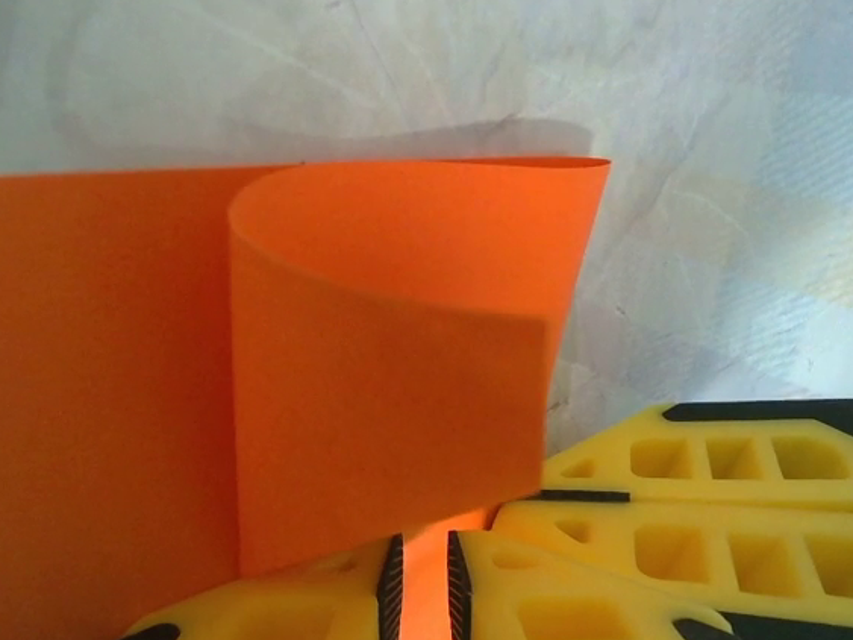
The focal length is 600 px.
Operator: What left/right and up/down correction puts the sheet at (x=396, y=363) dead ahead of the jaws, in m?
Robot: Left by 0.003 meters / up by 0.038 meters
